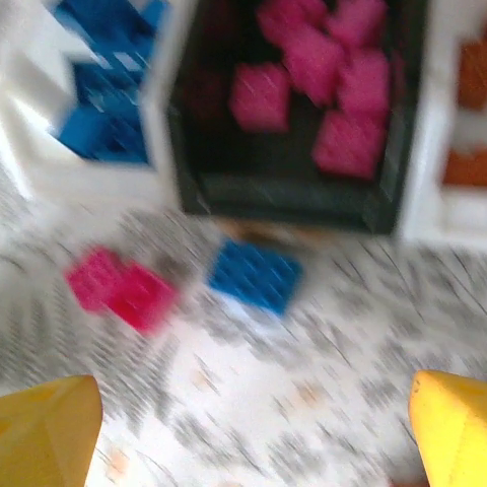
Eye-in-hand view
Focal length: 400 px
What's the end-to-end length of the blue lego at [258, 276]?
About 4.8 centimetres.
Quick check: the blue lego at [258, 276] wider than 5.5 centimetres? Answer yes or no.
No.
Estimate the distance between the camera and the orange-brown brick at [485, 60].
About 21.9 centimetres.
